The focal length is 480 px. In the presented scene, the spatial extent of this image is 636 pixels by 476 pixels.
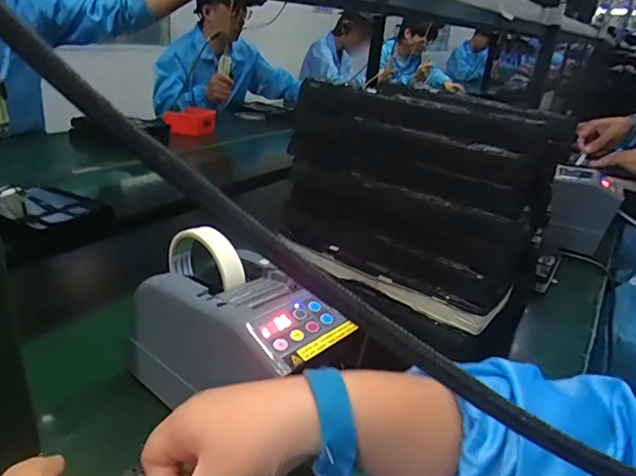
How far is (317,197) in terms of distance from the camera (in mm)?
530

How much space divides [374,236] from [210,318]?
222 millimetres

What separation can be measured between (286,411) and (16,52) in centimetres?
133.8

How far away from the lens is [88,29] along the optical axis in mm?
1335

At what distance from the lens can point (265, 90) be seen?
2.20m

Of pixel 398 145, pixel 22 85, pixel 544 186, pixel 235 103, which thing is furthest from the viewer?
pixel 235 103

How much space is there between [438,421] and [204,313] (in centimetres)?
17.8

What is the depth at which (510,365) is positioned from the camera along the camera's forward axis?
0.986 ft

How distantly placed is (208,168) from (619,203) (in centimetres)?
145.2

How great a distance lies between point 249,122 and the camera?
1.88 meters

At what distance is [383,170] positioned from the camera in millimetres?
506

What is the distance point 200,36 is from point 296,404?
189.0 centimetres

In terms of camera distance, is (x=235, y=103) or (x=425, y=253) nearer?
(x=425, y=253)

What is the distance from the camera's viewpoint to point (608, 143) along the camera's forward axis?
1.24m

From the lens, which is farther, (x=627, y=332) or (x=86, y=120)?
(x=86, y=120)

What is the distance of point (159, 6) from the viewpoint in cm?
140.8

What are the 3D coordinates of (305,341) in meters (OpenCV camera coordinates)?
(-0.009, 0.074, 0.342)

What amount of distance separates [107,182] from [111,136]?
14.4cm

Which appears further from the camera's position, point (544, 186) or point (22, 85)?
point (22, 85)

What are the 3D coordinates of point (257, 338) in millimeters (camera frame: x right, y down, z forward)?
(-42, 69, 330)

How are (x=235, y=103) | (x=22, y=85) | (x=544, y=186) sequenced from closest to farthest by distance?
(x=544, y=186) < (x=22, y=85) < (x=235, y=103)

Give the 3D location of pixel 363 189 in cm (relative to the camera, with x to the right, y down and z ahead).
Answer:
(4.6, -5.0, 50.2)

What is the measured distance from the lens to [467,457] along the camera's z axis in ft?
0.83
